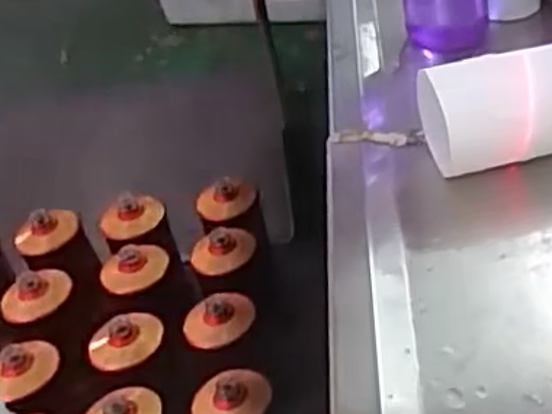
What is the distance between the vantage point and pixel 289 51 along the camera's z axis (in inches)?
80.48

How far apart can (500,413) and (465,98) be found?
8.28 inches

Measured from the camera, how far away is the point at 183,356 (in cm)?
107.9

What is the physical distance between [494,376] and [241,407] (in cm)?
58.7

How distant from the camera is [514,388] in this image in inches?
16.00

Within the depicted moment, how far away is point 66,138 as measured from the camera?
77.49 inches

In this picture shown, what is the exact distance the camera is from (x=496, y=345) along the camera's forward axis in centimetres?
42.7

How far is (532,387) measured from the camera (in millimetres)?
405

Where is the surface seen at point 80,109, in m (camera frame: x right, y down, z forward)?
(-0.417, -0.220, 1.986)

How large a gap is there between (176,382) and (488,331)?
27.47 inches

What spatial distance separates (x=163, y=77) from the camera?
85.96 inches

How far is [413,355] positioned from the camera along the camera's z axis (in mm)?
433

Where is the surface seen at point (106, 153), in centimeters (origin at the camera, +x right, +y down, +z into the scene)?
(-34.7, -12.0, 191.6)

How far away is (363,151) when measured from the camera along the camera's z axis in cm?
57.6

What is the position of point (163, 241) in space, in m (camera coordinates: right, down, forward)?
(-0.153, 0.048, 1.280)
